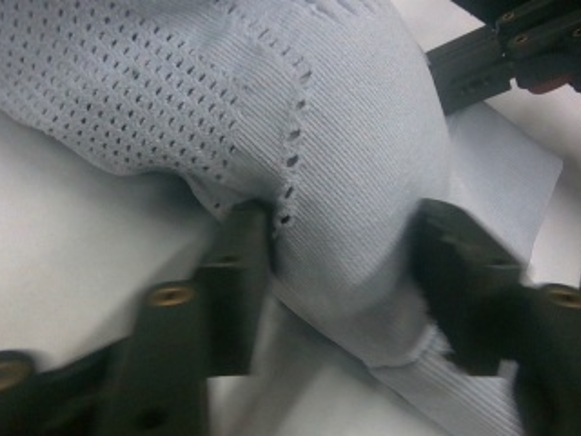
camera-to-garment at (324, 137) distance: 9.1 centimeters.
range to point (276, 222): 9.6 centimeters.
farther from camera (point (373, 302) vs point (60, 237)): Point (60, 237).
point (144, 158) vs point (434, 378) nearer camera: Point (434, 378).
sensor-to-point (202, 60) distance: 10.8 centimeters.
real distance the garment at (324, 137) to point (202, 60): 4.3 centimeters.
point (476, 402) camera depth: 9.3 centimeters.
